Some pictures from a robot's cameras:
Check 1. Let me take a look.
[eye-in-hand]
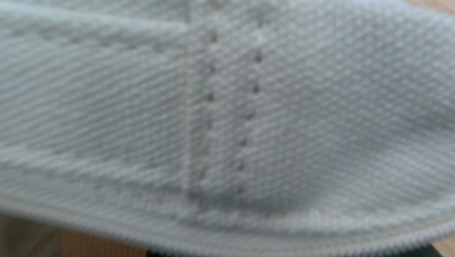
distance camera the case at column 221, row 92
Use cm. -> about 5.6 centimeters
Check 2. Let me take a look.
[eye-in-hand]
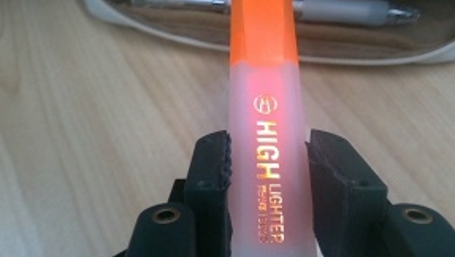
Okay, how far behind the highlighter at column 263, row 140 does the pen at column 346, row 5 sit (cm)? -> about 7.5 centimeters
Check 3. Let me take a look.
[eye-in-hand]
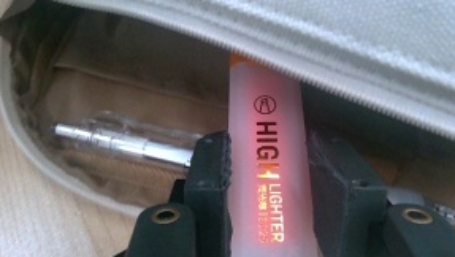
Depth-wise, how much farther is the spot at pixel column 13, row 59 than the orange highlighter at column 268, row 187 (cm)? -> about 5.7 centimeters
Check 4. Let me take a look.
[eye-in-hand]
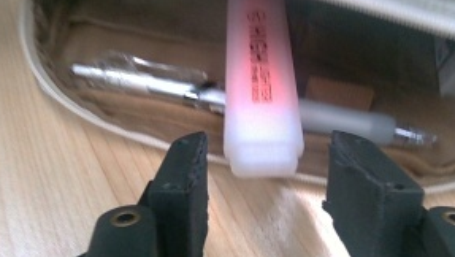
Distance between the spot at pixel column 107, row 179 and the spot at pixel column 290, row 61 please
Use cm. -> about 8.9 centimeters
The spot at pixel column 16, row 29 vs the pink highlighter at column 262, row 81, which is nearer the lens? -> the pink highlighter at column 262, row 81
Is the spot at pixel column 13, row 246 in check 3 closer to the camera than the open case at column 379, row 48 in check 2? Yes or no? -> yes
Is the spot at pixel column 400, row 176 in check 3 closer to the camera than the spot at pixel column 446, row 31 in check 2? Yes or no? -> yes
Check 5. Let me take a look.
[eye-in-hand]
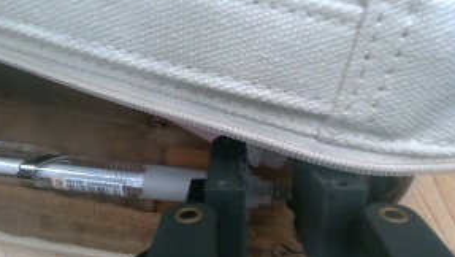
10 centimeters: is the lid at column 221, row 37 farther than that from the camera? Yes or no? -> no
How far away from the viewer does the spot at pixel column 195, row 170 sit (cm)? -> about 10.4 centimeters
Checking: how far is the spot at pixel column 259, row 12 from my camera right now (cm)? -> about 7.1 centimeters
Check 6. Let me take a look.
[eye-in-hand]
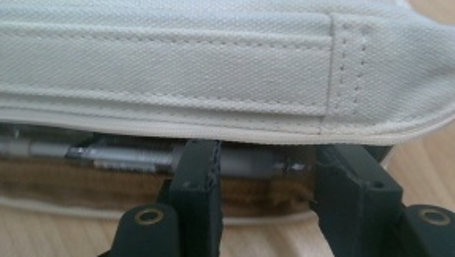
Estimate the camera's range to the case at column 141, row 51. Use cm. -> about 7.7 centimeters
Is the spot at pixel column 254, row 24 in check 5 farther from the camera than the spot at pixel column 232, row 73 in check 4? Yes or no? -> no
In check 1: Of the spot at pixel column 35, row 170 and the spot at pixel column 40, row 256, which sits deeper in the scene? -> the spot at pixel column 40, row 256
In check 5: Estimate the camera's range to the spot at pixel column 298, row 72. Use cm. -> about 7.4 centimeters
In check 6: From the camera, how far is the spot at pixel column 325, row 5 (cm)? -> about 7.4 centimeters
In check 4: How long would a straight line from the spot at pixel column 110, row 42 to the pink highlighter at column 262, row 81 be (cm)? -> about 8.2 centimeters
